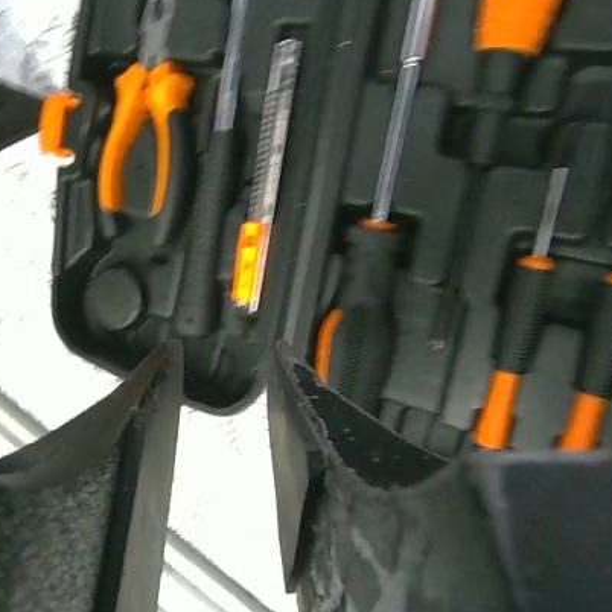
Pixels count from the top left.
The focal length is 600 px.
For the case seen at [611, 101] to end up at the pliers seen at [154, 89], does it shift right or left? Left.
Which vertical direction in the image is the small screwdriver seen at [611, 337] from the case seen at [611, 101]? Answer up or down. Down.
Which way along the image's horizontal axis does the small screwdriver seen at [611, 337] need to go to meet the pliers seen at [154, 89]? Reply with left or right. Left.
Which direction in the image, down or up, should the pliers seen at [154, 89] be moved toward the small screwdriver seen at [611, 337]? Down.
